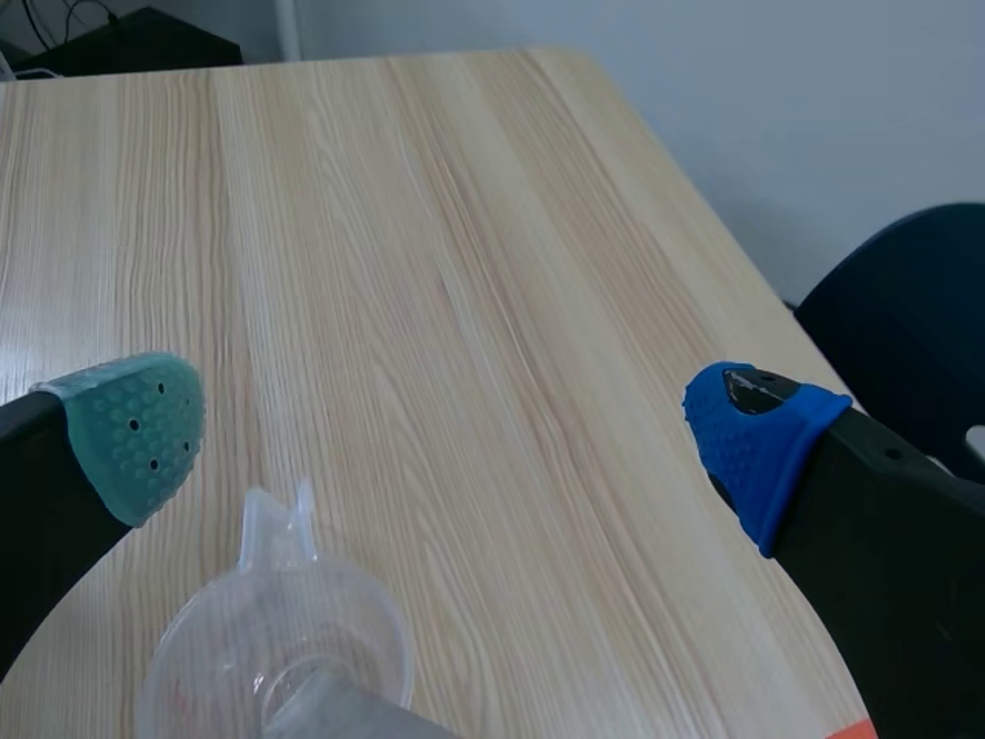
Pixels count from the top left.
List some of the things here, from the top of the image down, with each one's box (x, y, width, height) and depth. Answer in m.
1. dark blue chair: [796, 203, 189, 280], 0.506 m
2. clear plastic funnel: [137, 485, 275, 254], 0.257 m

